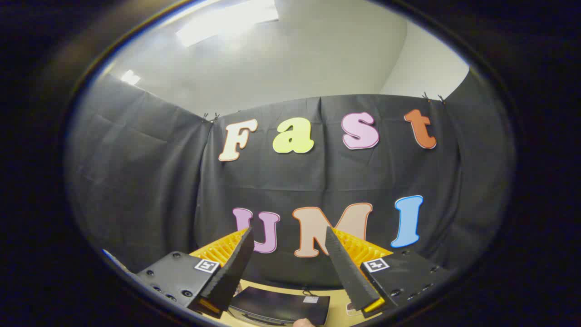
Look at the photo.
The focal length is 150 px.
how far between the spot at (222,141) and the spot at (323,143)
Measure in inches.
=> 27.5
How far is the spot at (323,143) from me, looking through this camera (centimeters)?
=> 72.8
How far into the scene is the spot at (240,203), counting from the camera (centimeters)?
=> 75.6
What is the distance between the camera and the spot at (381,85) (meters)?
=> 1.652
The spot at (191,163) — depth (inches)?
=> 32.9
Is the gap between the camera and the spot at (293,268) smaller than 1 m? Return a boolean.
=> true
